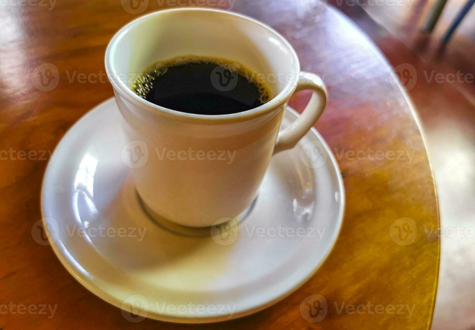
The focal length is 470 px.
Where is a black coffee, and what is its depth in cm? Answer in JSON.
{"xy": [201, 86], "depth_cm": 25.3}
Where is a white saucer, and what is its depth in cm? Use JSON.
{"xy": [176, 257], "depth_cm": 21.6}
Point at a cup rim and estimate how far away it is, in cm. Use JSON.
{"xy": [197, 117], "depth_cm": 17.2}
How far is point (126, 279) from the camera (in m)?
0.201
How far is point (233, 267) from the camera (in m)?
0.213
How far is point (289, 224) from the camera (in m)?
0.234
